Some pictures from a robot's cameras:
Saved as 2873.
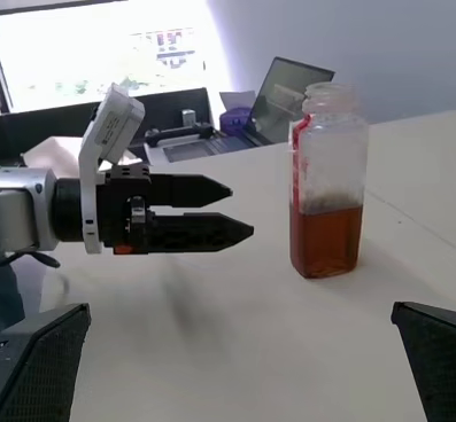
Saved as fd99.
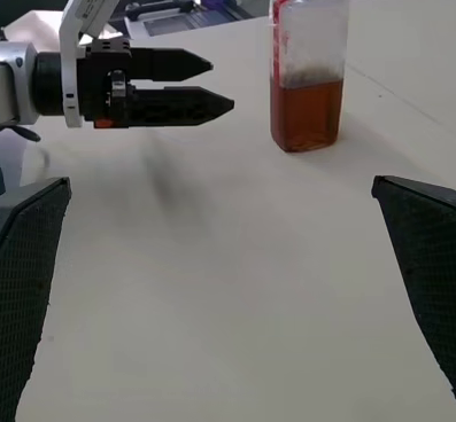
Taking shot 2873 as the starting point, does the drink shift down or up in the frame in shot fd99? up
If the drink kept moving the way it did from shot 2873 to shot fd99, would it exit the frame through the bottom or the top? the top
